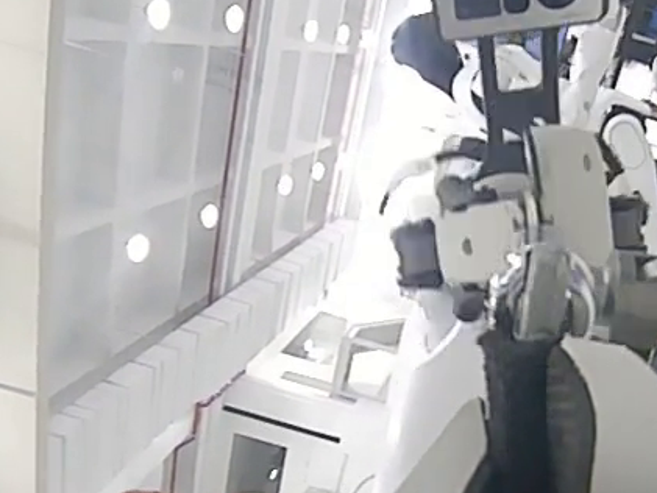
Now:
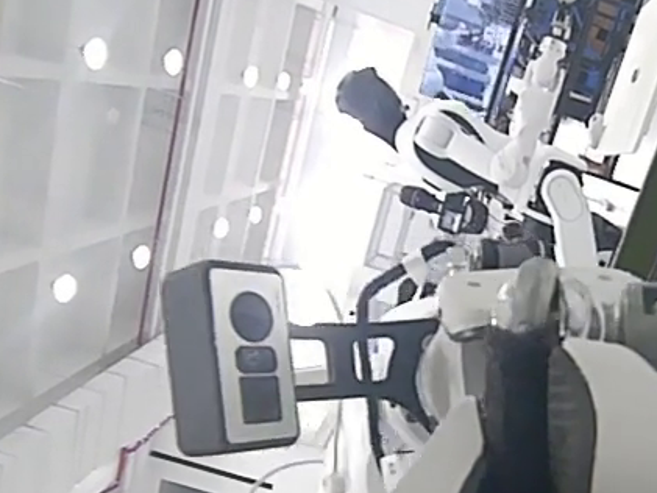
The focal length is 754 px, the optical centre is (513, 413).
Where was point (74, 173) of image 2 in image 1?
[142, 135]
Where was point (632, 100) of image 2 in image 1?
out of view
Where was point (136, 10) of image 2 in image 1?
out of view
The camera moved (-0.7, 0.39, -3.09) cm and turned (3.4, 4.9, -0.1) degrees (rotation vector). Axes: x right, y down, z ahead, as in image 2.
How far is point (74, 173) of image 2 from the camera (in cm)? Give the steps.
Same point in image 1: (142, 135)
Lens distortion: too large to triangulate
Depth by eye ≈ 474.7 cm
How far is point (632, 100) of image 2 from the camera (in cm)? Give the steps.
Same point in image 1: out of view, so can't triangulate
Depth by eye ≈ 261.0 cm
